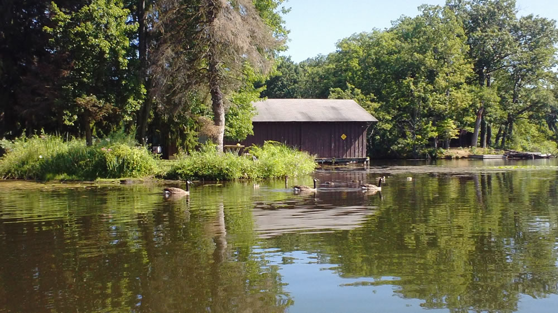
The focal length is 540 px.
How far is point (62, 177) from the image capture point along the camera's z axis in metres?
22.7

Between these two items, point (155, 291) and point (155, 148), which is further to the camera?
point (155, 148)

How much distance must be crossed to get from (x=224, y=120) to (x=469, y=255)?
22248 mm

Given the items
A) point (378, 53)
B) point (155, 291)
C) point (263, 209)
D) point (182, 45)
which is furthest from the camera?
point (378, 53)

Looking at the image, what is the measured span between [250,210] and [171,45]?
51.1 ft

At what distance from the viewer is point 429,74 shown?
4984cm

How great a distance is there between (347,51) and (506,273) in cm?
5419

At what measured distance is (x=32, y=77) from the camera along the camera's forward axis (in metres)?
26.6

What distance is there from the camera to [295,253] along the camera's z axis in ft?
27.9

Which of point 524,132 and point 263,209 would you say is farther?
point 524,132

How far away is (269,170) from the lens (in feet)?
79.5

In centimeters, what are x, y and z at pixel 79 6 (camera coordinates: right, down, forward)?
(-1055, -796, 2845)

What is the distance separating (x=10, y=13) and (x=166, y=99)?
9781mm

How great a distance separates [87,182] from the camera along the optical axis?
2166 centimetres

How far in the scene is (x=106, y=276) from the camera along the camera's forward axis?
7199mm

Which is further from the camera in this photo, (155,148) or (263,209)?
(155,148)

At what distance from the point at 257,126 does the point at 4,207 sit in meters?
25.4

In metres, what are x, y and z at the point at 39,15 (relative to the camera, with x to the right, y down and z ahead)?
(-13.26, -7.82, 29.75)

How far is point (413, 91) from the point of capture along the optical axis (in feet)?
159

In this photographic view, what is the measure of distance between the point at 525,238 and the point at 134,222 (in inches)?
302

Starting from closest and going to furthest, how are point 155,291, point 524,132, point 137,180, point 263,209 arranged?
point 155,291
point 263,209
point 137,180
point 524,132

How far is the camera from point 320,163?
127 feet

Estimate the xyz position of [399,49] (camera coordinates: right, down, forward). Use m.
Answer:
(11.48, -10.20, 51.09)
